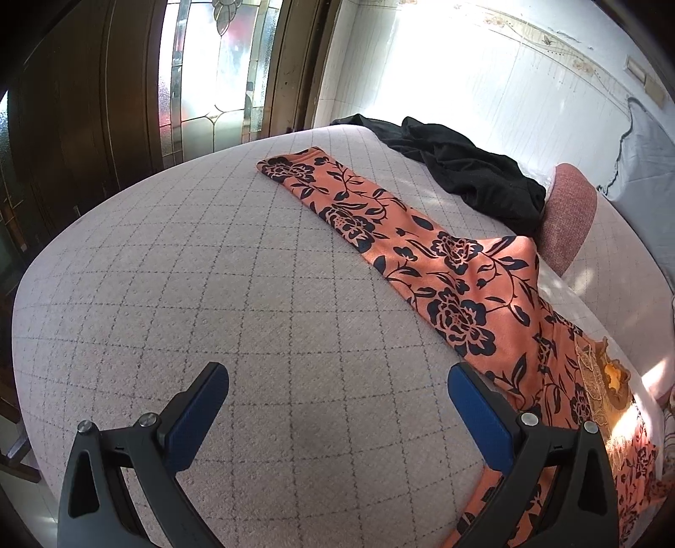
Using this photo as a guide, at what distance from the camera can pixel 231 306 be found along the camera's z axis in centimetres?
17.5

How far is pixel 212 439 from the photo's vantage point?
0.115m

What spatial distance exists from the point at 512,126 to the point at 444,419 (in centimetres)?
81.1

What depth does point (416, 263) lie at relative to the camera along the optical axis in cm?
25.2

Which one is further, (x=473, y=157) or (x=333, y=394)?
(x=473, y=157)

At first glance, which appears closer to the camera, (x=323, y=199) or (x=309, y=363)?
(x=309, y=363)

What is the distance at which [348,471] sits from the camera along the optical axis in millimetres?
120

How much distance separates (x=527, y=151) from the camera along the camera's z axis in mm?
530

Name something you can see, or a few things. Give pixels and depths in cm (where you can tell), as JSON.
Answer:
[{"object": "orange floral garment", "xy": [456, 278], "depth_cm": 25.4}, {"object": "black garment", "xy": [464, 168], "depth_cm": 38.8}, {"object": "pink cushion", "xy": [569, 210]}, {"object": "grey checked bed cover", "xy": [190, 274], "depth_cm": 18.5}]

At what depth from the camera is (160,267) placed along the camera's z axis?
0.595 ft

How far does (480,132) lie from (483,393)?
832mm

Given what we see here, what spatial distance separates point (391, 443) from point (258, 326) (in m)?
0.116

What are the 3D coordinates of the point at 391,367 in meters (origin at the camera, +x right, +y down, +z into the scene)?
(0.039, 0.055, 0.174)

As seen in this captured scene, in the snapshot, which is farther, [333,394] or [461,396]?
[333,394]

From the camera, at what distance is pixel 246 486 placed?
10.2cm

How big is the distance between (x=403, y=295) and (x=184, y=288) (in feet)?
0.593

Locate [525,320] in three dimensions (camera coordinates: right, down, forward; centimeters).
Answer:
(16.7, 2.7, 18.5)

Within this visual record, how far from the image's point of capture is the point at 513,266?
8.45 inches
